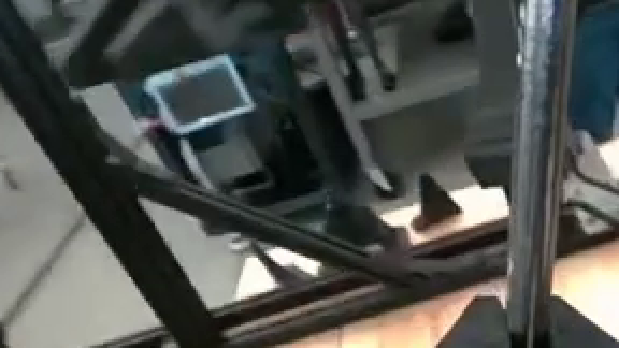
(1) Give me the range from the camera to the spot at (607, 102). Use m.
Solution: approximately 1.064 m
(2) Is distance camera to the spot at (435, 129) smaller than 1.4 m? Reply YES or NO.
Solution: NO
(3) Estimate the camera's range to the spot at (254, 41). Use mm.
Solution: approximately 292 mm
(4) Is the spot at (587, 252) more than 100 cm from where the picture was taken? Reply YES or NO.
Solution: NO
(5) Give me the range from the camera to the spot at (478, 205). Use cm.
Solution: approximately 76.2 cm
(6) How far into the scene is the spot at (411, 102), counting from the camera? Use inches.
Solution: approximately 101.2 in
